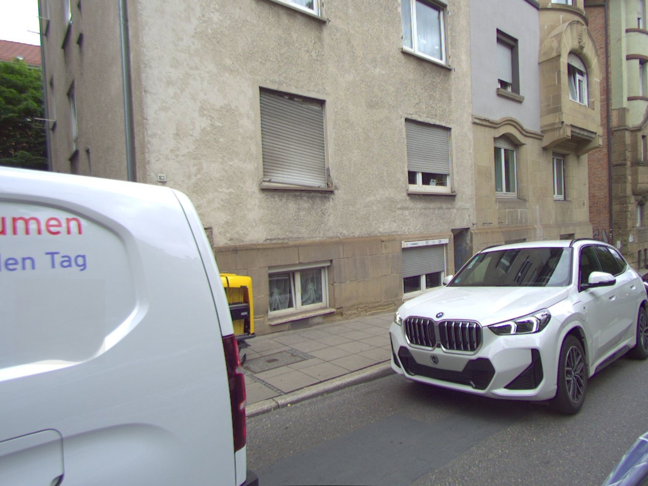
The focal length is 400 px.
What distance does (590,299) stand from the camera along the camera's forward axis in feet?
13.4

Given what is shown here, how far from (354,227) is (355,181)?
35.8 inches

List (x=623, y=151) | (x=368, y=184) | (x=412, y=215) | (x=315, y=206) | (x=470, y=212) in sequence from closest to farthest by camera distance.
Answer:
(x=315, y=206) → (x=368, y=184) → (x=412, y=215) → (x=470, y=212) → (x=623, y=151)

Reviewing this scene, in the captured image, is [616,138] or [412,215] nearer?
[412,215]

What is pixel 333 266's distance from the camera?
7.83 m

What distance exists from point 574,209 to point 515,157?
14.1 feet

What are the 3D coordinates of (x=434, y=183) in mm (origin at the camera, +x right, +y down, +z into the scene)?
(2827, -1443, 10142)

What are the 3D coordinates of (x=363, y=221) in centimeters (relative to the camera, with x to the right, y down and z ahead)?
(85, -43, 840)

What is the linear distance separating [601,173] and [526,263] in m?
19.0

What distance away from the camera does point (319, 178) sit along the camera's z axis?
782 cm

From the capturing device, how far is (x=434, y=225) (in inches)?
389

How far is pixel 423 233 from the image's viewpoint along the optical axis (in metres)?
9.49

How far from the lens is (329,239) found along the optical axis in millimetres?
7770

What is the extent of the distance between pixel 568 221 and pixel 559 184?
1374mm

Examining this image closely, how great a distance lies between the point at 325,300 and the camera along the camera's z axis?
7950mm

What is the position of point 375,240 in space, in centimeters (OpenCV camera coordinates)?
(110, -6, 849)

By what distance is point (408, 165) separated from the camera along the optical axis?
30.5ft

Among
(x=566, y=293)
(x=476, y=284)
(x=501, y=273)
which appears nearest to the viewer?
(x=566, y=293)

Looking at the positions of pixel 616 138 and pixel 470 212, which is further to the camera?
pixel 616 138

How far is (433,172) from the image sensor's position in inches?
449

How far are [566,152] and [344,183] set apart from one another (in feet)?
39.3

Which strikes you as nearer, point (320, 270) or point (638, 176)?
point (320, 270)

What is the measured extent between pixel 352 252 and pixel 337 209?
0.89 metres
